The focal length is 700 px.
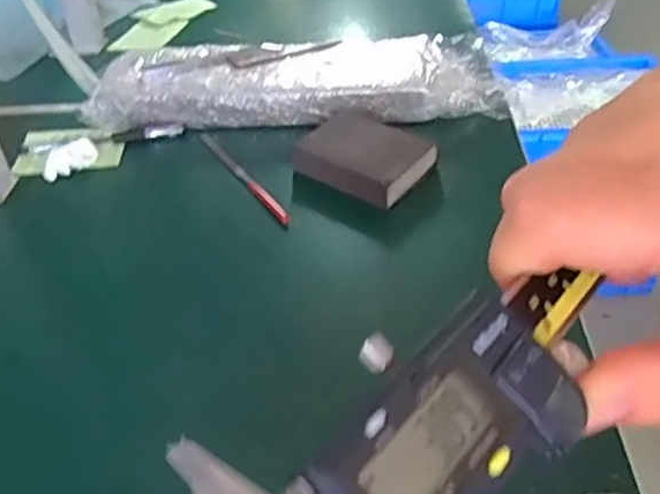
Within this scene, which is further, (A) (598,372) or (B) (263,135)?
(B) (263,135)

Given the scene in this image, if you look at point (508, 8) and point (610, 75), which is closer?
point (610, 75)

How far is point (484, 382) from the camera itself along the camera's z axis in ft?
0.46

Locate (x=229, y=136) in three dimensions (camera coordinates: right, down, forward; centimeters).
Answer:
(-9.0, -9.8, 62.7)

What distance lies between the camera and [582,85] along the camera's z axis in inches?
52.36

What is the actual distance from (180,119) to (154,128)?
0.086 ft

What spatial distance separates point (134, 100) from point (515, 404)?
547 millimetres

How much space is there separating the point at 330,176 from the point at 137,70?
0.737ft

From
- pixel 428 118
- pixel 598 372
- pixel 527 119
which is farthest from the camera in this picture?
pixel 527 119

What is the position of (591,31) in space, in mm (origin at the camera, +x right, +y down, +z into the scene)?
(586, -483, 1571)

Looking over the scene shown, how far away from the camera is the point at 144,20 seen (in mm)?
828

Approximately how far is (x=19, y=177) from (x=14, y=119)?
0.306ft

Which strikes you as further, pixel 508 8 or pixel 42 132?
pixel 508 8

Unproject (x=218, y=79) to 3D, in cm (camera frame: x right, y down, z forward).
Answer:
(-9.9, -15.0, 62.7)

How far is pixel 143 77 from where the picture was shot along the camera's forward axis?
2.069 feet

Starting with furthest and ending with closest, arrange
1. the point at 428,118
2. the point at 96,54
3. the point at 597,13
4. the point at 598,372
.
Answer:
the point at 597,13 → the point at 96,54 → the point at 428,118 → the point at 598,372

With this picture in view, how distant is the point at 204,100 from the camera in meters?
0.62

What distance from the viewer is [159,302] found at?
0.61 metres

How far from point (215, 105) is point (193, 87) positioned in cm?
2.6

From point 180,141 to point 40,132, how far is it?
0.13 metres

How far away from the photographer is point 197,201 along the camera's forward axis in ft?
2.01

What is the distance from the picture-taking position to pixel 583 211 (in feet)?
0.51

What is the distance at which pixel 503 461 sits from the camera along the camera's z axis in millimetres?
130
